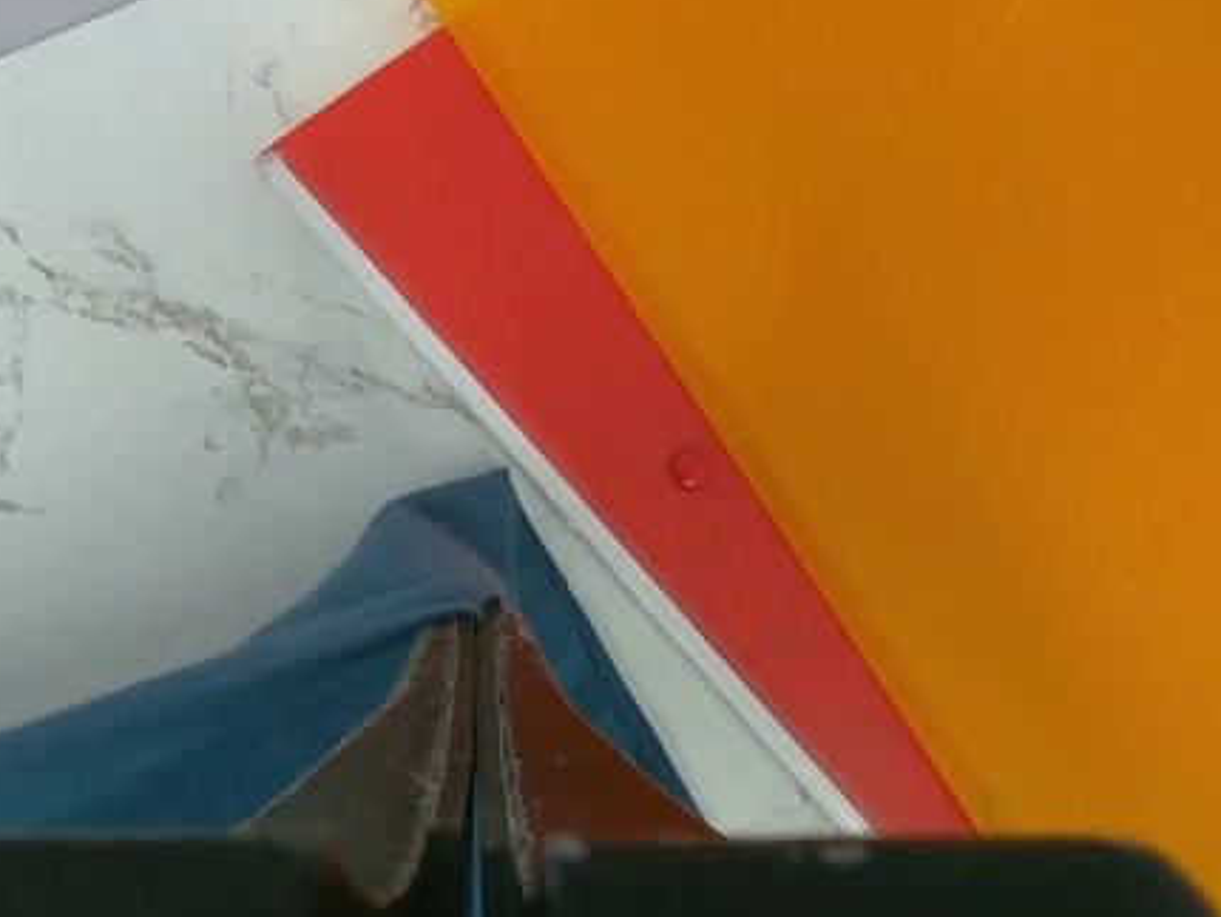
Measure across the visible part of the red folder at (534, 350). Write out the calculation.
Physical size ≈ 16.8 cm
Opposite edges: (358, 88), (798, 743)
Size in the image = √((798 - 358)² + (743 - 88)²) = 789 px
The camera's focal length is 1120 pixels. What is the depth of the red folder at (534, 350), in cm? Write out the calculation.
Depth = focal length · physical size / size in the image = 1120 · 16.8 / 789 = 23.8 cm
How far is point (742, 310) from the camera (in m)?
0.233
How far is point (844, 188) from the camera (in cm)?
23.9
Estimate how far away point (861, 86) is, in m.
0.245
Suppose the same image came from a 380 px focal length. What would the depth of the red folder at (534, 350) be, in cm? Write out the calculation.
Depth = focal length · physical size / size in the image = 380 · 16.8 / 789 = 8.1 cm
